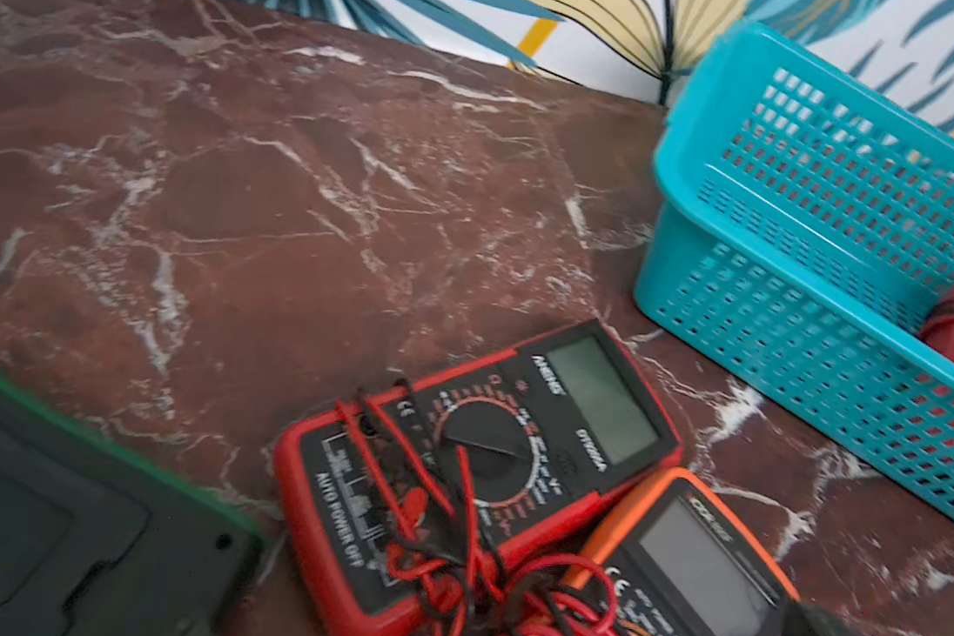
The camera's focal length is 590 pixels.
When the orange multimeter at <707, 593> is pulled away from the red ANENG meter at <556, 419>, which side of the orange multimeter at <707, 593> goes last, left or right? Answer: left
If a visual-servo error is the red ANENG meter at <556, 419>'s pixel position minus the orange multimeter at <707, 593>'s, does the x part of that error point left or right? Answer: left
